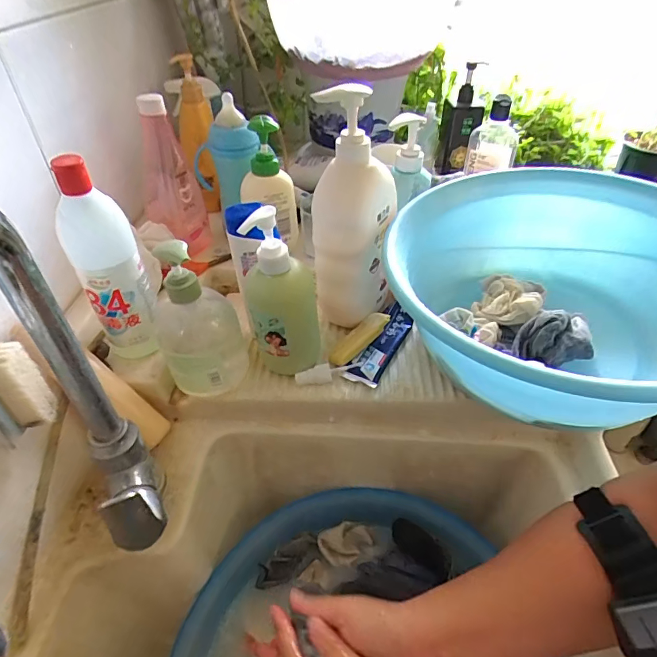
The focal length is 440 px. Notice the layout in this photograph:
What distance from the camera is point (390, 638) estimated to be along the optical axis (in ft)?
1.022

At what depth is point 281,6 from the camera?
0.628 metres

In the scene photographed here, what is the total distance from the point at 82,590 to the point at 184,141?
1.983 ft

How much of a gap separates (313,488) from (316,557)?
0.077 meters

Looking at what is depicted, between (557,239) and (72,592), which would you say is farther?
(557,239)

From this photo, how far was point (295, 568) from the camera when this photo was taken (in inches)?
19.58

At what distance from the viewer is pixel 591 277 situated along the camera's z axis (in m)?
0.546

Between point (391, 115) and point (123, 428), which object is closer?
point (123, 428)

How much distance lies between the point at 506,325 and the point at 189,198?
1.440 feet

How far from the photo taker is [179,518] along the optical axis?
419 mm

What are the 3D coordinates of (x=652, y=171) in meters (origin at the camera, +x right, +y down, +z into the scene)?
(0.911, -0.441, 1.226)

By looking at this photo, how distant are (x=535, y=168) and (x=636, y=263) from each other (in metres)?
0.164

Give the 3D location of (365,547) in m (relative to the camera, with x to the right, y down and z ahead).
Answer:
(0.044, 0.260, 0.518)

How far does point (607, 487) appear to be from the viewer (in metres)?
0.329

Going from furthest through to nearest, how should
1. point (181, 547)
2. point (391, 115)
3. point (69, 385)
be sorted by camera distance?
point (391, 115) → point (181, 547) → point (69, 385)

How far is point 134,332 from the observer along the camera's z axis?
46.9cm

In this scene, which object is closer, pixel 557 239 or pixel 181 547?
pixel 181 547

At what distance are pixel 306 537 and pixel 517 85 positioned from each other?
1207 millimetres

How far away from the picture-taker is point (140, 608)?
443 millimetres

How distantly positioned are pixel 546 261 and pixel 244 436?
0.445 meters

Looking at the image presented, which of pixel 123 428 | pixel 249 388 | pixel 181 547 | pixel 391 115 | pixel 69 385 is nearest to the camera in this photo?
pixel 69 385

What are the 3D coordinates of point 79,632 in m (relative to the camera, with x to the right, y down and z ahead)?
(-0.219, 0.267, 0.383)

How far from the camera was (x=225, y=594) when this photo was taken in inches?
18.63
